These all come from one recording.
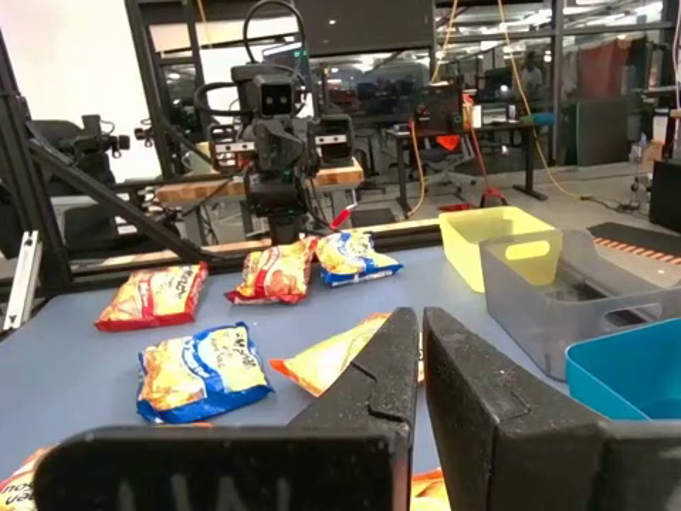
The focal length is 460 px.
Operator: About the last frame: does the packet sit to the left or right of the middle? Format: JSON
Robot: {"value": "left"}
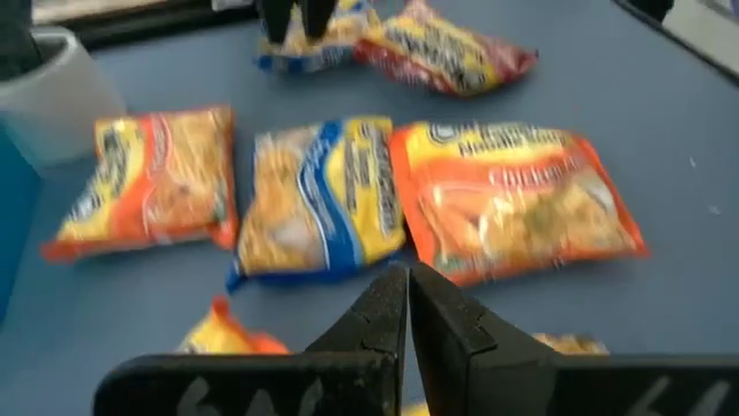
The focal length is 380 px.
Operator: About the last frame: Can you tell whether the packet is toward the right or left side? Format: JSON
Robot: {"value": "right"}
